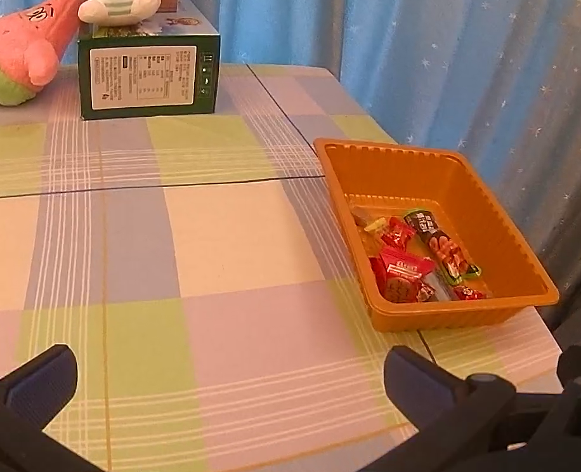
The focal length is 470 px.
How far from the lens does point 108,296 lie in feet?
1.34

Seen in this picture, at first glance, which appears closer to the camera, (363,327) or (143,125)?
(363,327)

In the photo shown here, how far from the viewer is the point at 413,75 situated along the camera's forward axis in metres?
1.01

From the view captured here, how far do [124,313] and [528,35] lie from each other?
1045mm

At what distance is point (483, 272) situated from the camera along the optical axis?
20.62 inches

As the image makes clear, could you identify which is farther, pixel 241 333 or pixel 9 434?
pixel 241 333

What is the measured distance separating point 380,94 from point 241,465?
3.100ft

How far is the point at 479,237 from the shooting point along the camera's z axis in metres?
0.54

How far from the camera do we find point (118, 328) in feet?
1.27

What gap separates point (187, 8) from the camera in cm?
73.3

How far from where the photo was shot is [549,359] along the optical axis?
0.44 meters

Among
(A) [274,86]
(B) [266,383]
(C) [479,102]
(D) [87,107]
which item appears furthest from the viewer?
(C) [479,102]

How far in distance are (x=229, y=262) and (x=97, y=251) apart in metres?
0.13

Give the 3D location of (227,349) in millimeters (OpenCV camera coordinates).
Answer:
(-53, 97, 394)

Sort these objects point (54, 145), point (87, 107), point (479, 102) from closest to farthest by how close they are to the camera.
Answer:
1. point (54, 145)
2. point (87, 107)
3. point (479, 102)

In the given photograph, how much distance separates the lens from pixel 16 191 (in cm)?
48.8

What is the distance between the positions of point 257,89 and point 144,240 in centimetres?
42.7

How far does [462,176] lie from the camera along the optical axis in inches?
23.14

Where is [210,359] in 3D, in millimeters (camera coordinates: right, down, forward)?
(-65, 103, 383)

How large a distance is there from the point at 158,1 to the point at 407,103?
65.3 cm

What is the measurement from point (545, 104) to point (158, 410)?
1.15 meters

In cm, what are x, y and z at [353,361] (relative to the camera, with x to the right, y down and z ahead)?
(5.7, 11.1, 40.8)

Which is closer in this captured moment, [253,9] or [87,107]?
[87,107]
